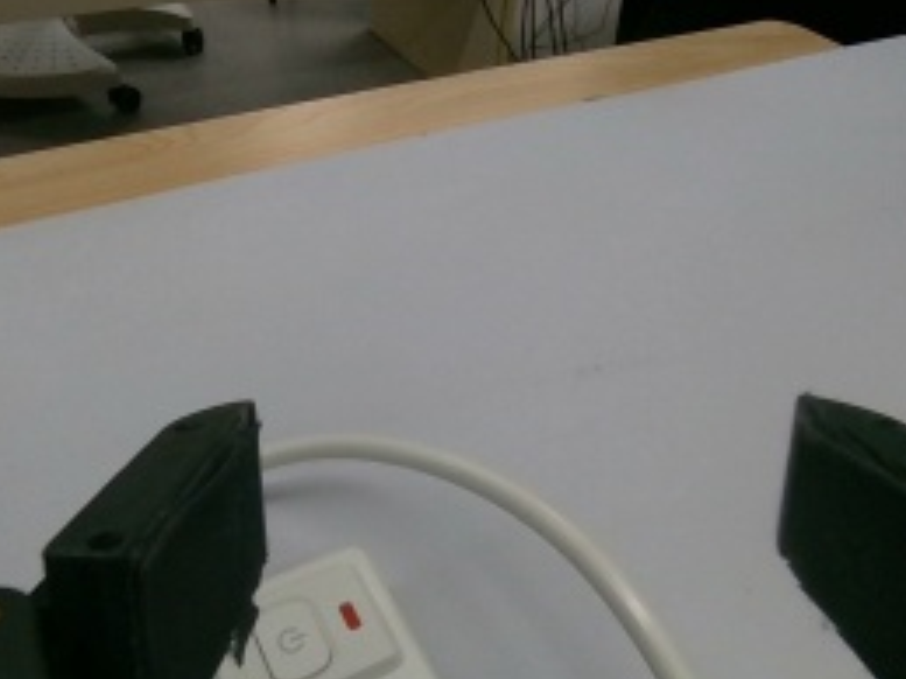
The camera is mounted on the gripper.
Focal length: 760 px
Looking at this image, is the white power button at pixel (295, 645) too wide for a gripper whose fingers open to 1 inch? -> no
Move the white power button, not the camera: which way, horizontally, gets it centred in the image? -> right
